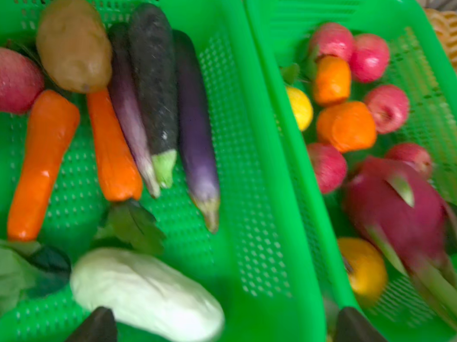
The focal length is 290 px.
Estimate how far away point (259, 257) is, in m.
0.255
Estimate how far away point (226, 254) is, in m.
0.291
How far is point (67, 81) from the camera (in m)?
0.244
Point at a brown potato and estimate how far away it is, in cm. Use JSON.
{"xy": [73, 43], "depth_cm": 23.9}
